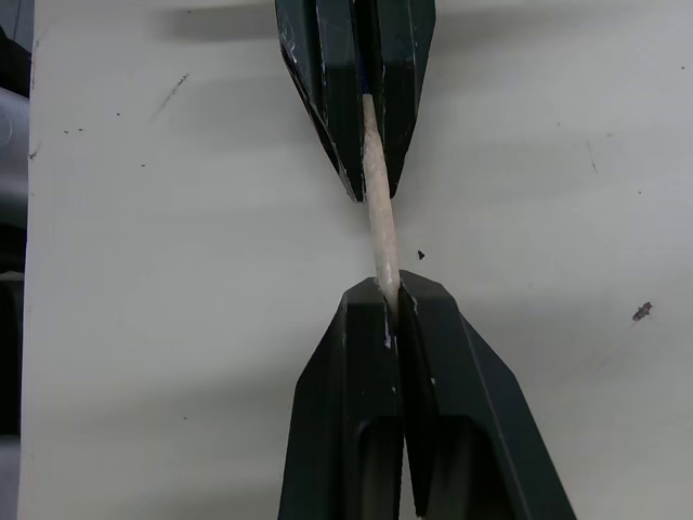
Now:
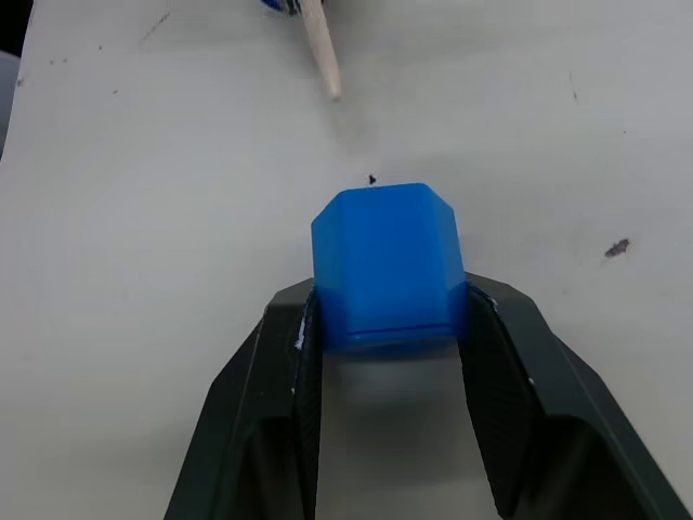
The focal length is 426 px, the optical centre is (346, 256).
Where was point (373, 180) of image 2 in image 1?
[422, 255]
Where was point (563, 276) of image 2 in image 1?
[600, 342]
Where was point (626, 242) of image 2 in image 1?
[649, 305]
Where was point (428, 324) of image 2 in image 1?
moved
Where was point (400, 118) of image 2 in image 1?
[439, 191]
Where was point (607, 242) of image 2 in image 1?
[635, 306]
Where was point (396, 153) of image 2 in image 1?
[440, 228]
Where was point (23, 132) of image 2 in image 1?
[48, 215]
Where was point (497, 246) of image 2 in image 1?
[541, 317]
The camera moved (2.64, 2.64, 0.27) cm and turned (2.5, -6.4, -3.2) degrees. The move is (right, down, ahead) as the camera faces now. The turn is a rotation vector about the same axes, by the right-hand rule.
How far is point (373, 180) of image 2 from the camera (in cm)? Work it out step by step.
Same point in image 1: (422, 255)
Lens distortion: small
With the camera's turn undone = (422, 255) rotated by (-2.5, 6.4, 3.2) degrees = (472, 280)
Parallax in y = 280 - 180 = 100 px
Pixels from centre = 280 - 256 = 24 px
Depth = (focal length * move down - pixels from centre * move ahead) / parallax = (426 * 2.64 - 24 * 0.27) / 100 = (1124.64 - 6.48) / 100 = 1118.16 / 100 = 11.2 cm
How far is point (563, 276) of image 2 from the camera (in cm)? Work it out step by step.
Same point in image 1: (600, 342)
Lens distortion: small
With the camera's turn undone = (600, 342) rotated by (-2.5, 6.4, 3.2) degrees = (666, 386)
Parallax in y = 386 - 276 = 110 px
Pixels from centre = 386 - 256 = 130 px
Depth = (focal length * move down - pixels from centre * move ahead) / parallax = (426 * 2.64 - 130 * 0.27) / 110 = (1124.64 - 35.1) / 110 = 1089.54 / 110 = 9.9 cm
